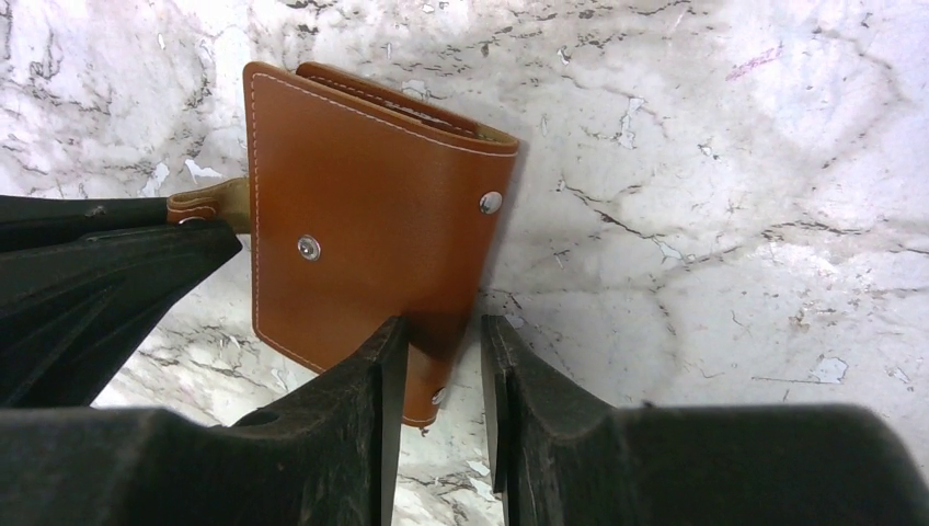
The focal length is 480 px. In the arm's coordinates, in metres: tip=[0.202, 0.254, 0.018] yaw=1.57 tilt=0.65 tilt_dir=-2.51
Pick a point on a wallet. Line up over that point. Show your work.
Wallet: at (366, 202)
Going straight down, the gripper lands at: (446, 324)
Gap right in the image: about -0.019 m
Gap up in the image: about 0.039 m
Image right, in the arm's axes = (cos(yaw), sin(yaw)) = (cos(1.57), sin(1.57)) = (0.001, 1.000)
Image up, in the arm's axes = (-sin(yaw), cos(yaw)) = (-1.000, 0.001)
Move = gap right * image right + gap up * image up = -0.019 * (0.001, 1.000) + 0.039 * (-1.000, 0.001) = (-0.039, -0.019) m
New position = tip + move = (0.202, 0.254) + (-0.039, -0.019) = (0.163, 0.235) m
Distance to move = sqrt((-0.039)^2 + (-0.019)^2) = 0.043 m
Lined up already (within 0.02 m)? 0.043 >= 0.02, so no
